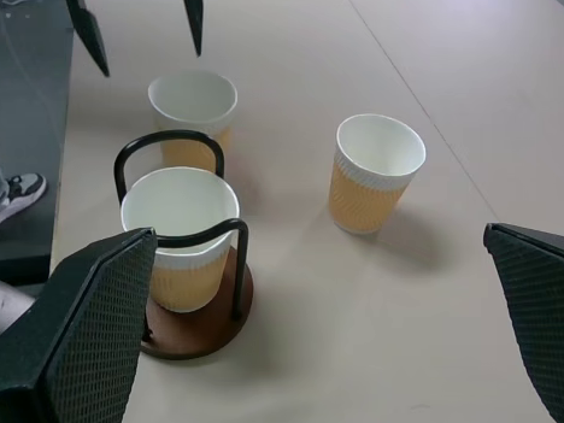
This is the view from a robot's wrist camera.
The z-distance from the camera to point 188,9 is 358 millimetres.
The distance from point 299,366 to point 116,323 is 279 millimetres.
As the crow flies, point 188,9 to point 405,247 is 268 millimetres.
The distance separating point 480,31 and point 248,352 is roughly 595 millimetres.
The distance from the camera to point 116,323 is 80 millimetres.
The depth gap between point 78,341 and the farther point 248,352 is 275 millimetres.
